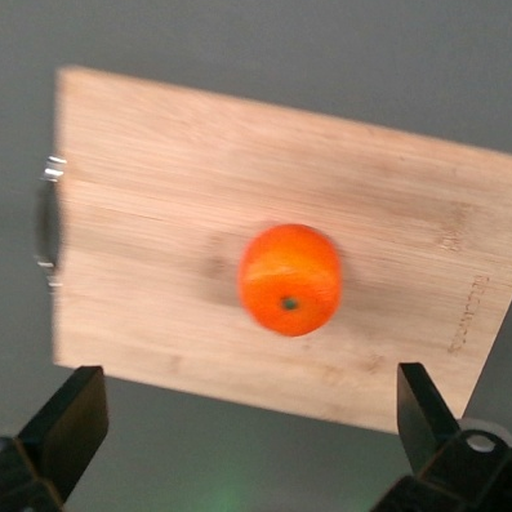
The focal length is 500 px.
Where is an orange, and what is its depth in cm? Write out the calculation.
Location: (290, 266)
Endpoints: (289, 225), (289, 335)
Size in the image = 335 − 225 = 110 px
Physical size ≈ 7.1 cm
Distance from the camera = focal length × physical size ÷ size in the image = 500 × 7.1 ÷ 110 = 32.3 cm
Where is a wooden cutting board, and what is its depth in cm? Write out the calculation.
Location: (176, 173)
Endpoints: (63, 215), (508, 304)
Size in the image = √((508 − 63)² + (304 − 215)²) = 454 px
Physical size ≈ 32.6 cm
Distance from the camera = focal length × physical size ÷ size in the image = 500 × 32.6 ÷ 454 = 35.9 cm
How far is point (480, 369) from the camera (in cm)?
37.9
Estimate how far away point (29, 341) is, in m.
0.41
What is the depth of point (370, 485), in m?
0.44
